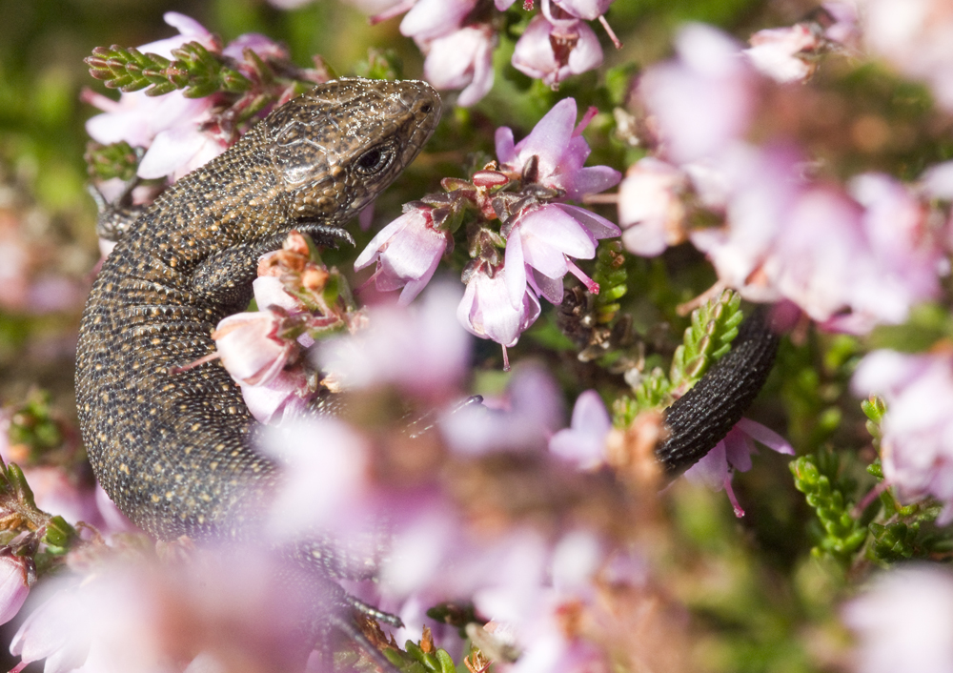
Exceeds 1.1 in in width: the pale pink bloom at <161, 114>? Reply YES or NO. NO
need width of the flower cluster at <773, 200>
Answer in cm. approx. 1.7 cm
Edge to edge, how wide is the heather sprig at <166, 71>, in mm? approx. 4 mm
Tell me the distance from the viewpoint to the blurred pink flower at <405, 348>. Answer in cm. approx. 6.3 cm
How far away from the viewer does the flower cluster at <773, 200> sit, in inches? approx. 2.5 in
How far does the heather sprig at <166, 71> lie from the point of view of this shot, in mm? approx. 86 mm
